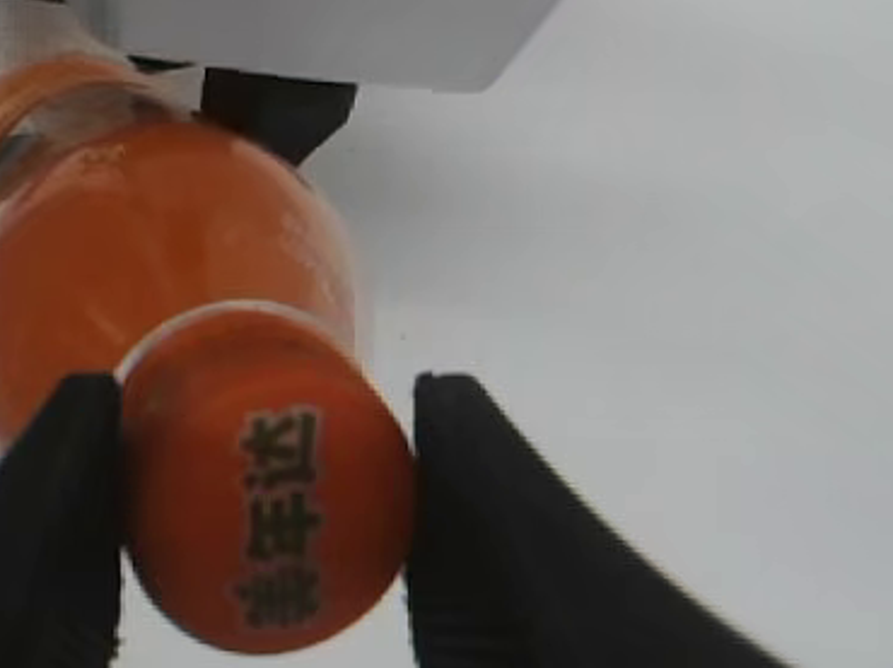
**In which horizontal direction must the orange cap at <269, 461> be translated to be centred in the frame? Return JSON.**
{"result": "right"}

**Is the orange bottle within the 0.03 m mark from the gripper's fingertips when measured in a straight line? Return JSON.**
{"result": true}

